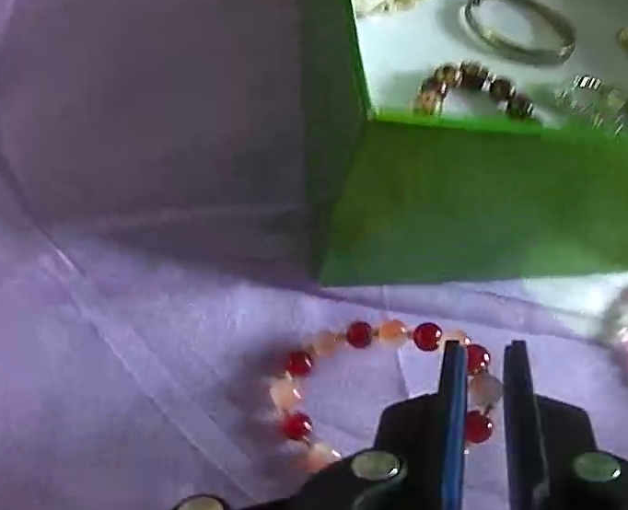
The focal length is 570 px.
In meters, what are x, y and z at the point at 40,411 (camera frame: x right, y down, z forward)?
(-0.079, 0.043, 0.140)

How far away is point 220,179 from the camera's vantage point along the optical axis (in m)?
0.188

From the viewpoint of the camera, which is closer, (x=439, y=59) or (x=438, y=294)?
(x=438, y=294)

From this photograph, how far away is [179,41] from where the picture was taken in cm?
21.9

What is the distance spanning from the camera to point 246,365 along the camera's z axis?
0.156 meters

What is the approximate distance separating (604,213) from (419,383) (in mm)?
74

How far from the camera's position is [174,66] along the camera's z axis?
8.32 inches

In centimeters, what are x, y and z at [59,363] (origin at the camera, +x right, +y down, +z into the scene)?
(-7.4, 3.1, 14.8)

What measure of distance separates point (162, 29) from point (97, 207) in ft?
0.299

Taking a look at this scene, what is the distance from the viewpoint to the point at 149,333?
0.157 metres

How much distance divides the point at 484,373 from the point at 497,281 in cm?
3.4

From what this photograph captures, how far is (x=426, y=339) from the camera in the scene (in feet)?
0.544

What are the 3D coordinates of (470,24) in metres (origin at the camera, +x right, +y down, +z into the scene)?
(0.072, -0.113, 0.252)

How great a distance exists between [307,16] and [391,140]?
121mm

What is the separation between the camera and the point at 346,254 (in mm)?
156

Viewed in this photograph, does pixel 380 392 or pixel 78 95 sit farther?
pixel 78 95

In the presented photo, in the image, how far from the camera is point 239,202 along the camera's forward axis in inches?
7.23

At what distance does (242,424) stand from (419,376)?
53 mm

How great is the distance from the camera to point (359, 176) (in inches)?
4.95

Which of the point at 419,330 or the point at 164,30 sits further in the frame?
the point at 164,30

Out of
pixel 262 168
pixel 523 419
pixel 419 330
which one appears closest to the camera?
pixel 523 419

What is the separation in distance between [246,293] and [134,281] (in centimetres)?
3.4

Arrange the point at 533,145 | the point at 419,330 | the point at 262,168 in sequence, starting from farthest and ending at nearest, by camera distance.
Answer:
the point at 262,168 → the point at 419,330 → the point at 533,145
